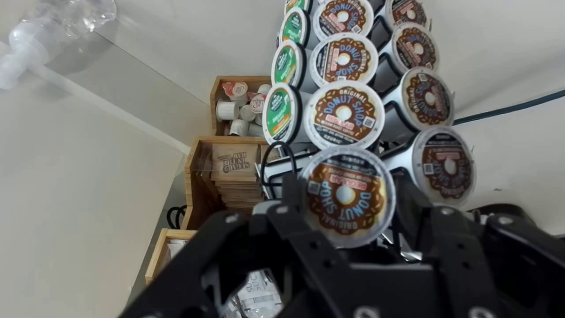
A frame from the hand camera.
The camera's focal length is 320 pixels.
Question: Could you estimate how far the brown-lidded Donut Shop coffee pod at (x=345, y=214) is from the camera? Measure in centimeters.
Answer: Looks like 16 centimeters.

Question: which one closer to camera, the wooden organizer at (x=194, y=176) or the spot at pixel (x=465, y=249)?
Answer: I'd say the spot at pixel (x=465, y=249).

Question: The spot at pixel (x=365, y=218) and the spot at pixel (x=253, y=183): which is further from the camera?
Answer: The spot at pixel (x=253, y=183) is the farther one.

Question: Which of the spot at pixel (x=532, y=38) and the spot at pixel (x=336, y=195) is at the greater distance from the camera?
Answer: The spot at pixel (x=532, y=38), I'd say.

